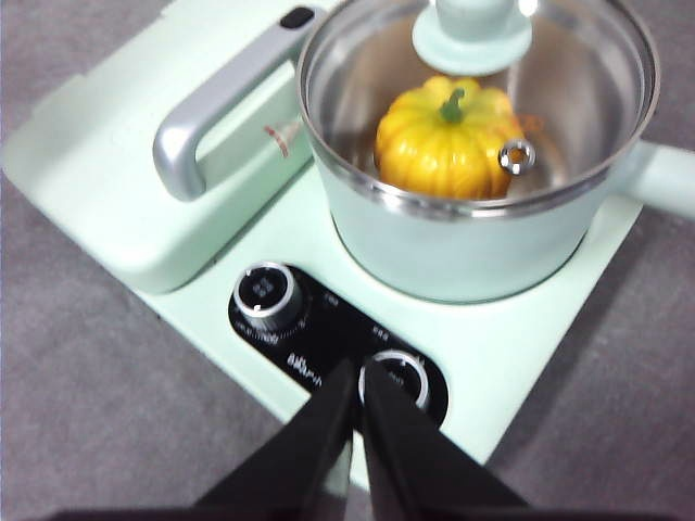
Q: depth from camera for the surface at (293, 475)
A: 7.3 centimeters.
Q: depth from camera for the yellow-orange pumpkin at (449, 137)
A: 25.0 centimeters.
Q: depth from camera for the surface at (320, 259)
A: 29.0 centimeters.
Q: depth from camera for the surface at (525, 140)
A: 25.7 centimeters.
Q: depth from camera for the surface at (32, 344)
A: 34.7 centimeters.
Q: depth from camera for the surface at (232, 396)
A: 31.2 centimeters.
